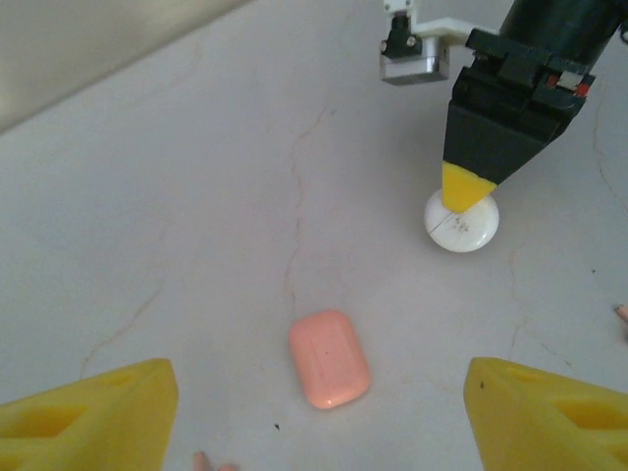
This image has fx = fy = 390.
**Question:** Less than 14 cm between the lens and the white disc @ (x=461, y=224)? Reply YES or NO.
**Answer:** NO.

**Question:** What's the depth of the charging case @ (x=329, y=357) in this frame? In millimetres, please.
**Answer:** 246 mm.

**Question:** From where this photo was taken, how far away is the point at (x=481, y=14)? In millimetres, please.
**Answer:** 435 mm.

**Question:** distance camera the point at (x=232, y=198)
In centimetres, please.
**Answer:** 34.0 cm.

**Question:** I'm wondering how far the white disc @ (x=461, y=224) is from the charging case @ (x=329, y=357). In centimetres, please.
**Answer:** 12.6 cm.

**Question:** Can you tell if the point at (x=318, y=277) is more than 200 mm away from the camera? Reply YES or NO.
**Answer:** YES.

